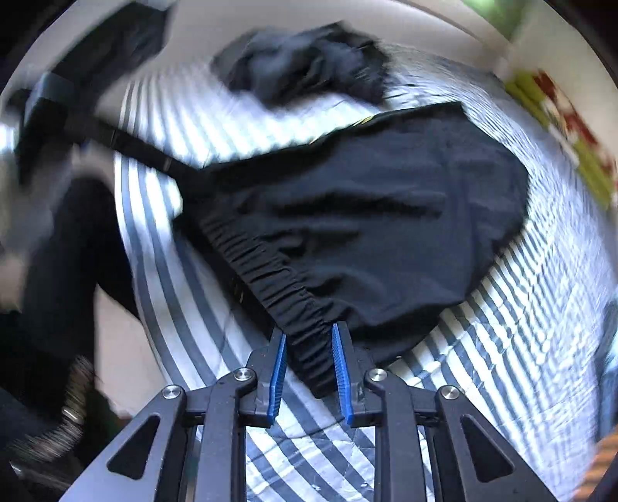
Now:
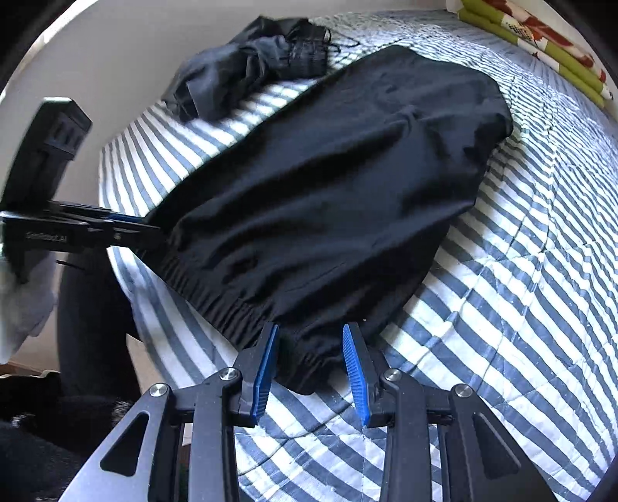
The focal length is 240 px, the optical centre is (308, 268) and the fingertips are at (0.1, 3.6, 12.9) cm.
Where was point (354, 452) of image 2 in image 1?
[342, 457]
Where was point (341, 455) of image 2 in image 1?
[331, 458]
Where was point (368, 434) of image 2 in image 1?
[357, 442]
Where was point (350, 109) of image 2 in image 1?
[409, 153]
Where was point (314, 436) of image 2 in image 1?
[309, 439]
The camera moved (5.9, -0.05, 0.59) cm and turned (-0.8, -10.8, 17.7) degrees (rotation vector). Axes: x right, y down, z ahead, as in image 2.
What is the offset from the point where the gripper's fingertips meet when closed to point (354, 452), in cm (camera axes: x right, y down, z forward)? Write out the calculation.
Match in image 1: (342, 457)
Lens distortion: too large to triangulate
Depth by eye ≈ 11.6 cm
Right of the camera ≈ 2.9 cm
Down from the camera ≈ 11.7 cm
From the fingertips = (right, down, depth) − fingertips = (2.9, 11.7, 11.6) − (0.1, 3.6, 12.9) = (2.8, 8.1, -1.3) cm
Between the fingers? no
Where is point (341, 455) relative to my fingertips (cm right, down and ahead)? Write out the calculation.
Match in image 1: (331, 458)
Lens distortion: too large to triangulate
Depth by eye ≈ 11.7 cm
Right of the camera ≈ 2.1 cm
Down from the camera ≈ 11.9 cm
From the fingertips = (right, down, depth) − fingertips = (2.1, 11.9, 11.7) − (0.1, 3.6, 12.9) = (2.0, 8.3, -1.2) cm
Between the fingers? no
